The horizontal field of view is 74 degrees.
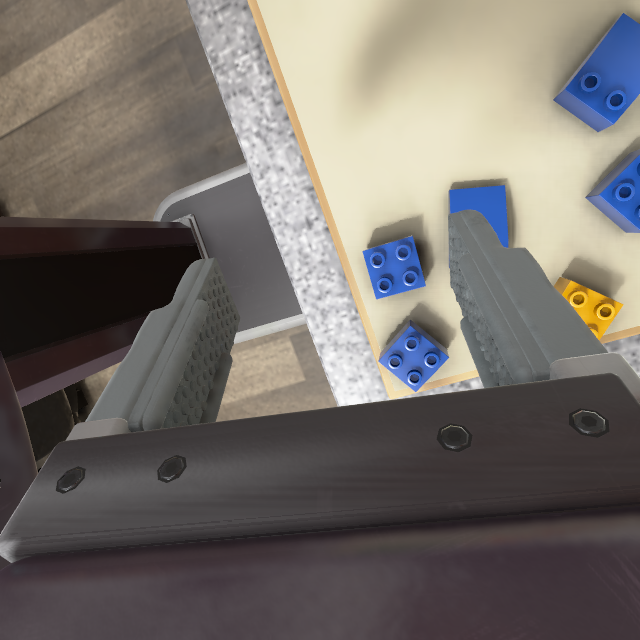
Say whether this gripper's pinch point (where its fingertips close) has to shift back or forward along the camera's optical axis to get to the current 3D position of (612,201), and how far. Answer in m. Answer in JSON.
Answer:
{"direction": "forward", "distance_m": 0.076}

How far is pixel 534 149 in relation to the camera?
247 mm

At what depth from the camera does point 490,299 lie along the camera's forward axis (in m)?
0.099

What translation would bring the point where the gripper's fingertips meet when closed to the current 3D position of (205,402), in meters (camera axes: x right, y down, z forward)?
(-0.039, 0.042, -0.030)

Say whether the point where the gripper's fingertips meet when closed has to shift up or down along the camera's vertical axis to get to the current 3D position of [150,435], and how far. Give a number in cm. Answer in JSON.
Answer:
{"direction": "down", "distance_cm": 3.8}

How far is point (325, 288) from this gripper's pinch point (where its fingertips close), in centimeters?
15.0

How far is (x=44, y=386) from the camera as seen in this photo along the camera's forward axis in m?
0.543

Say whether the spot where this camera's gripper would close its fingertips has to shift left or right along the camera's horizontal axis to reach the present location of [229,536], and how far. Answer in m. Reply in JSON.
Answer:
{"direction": "left", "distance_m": 0.018}

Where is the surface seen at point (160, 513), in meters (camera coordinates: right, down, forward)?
(-0.023, 0.028, 0.060)

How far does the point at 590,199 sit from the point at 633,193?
2.3 cm

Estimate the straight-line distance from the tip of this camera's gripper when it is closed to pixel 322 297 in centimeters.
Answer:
15.2

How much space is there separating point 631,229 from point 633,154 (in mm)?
40

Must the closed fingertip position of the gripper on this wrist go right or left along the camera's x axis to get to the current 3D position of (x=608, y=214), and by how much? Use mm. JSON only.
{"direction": "right", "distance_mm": 160}

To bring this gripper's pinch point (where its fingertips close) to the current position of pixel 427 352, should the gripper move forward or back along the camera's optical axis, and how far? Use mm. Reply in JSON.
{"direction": "forward", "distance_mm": 113}

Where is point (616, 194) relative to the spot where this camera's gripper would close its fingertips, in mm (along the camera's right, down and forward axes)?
(152, -49, 71)

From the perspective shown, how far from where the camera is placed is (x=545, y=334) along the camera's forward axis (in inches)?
3.32

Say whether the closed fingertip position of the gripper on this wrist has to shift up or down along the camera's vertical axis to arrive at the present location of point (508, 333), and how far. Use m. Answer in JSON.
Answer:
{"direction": "down", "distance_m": 0.021}

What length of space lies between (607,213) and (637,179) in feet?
0.075

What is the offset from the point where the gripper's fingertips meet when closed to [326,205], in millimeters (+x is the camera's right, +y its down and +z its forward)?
(-1, -58, 127)

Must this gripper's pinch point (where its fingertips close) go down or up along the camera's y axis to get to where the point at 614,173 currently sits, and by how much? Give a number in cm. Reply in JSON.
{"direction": "up", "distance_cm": 6.3}
